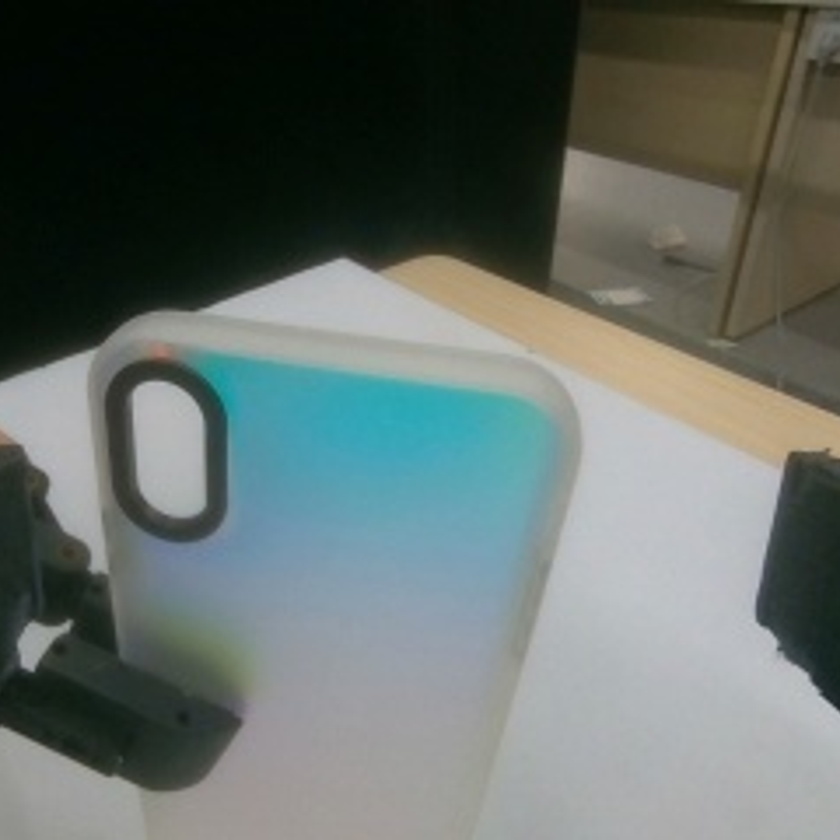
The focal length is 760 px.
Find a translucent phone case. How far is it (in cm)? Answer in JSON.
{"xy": [327, 589], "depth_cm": 12.8}
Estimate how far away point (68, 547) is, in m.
0.169
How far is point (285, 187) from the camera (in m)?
1.359
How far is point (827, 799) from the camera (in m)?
0.237
